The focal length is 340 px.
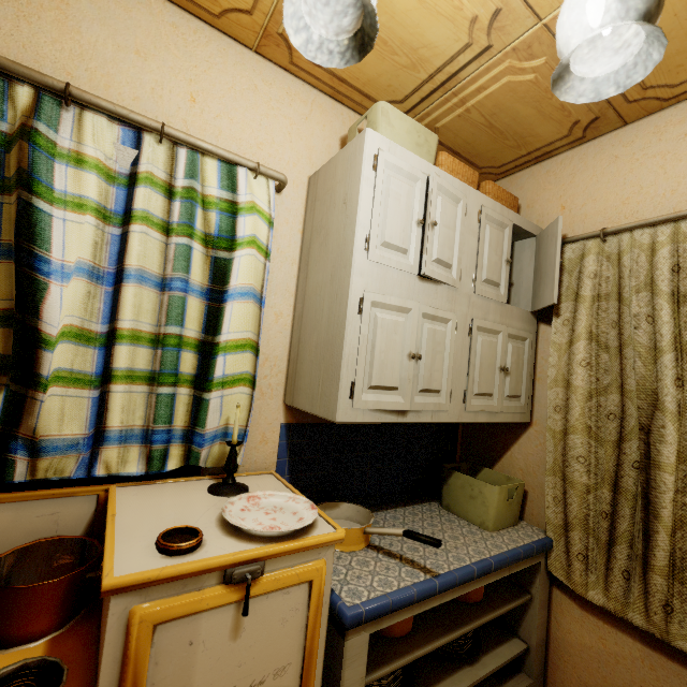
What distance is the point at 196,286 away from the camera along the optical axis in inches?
54.2

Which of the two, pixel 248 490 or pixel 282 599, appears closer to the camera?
pixel 282 599

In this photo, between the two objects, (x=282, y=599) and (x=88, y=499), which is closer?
(x=282, y=599)

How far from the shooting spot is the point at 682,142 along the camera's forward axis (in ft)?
5.12

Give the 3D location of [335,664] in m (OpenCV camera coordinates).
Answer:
(-0.03, 1.02, 1.09)

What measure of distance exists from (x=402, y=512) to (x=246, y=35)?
7.78ft

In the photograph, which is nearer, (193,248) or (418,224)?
(193,248)

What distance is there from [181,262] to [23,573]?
111 centimetres

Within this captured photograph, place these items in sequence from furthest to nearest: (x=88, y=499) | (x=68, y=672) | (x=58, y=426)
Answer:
(x=88, y=499), (x=58, y=426), (x=68, y=672)

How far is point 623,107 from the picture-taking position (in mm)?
1646

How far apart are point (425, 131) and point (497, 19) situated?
0.43m

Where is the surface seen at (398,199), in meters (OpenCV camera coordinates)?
(0.22, -0.58, 1.38)

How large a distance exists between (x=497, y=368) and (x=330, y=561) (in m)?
1.21

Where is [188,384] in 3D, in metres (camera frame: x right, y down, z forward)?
(-0.61, 0.16, 1.36)

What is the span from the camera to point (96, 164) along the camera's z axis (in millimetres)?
1155

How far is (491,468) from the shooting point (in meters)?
2.13

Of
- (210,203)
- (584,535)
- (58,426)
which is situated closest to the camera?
(58,426)

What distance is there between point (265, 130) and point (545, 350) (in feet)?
6.09

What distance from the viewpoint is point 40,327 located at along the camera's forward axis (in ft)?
3.46

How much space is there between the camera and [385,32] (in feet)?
4.59

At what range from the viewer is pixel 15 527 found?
3.56 ft

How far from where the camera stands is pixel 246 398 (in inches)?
57.0

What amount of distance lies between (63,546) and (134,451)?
34cm
